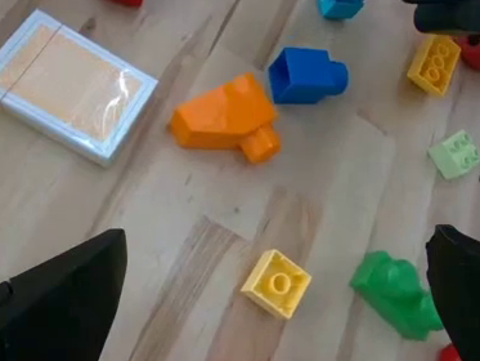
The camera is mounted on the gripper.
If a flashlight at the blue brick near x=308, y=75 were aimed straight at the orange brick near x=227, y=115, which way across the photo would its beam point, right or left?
left
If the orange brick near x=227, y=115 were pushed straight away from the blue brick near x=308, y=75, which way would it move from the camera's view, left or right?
left
